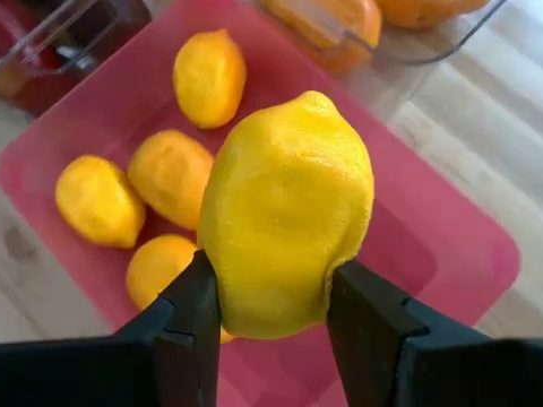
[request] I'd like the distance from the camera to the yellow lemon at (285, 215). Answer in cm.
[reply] It's roughly 9.0 centimeters from the lens.
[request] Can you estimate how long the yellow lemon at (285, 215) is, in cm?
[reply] Best guess, 6.9 centimeters.
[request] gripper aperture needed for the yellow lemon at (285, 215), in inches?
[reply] I'd say 1.7 inches.
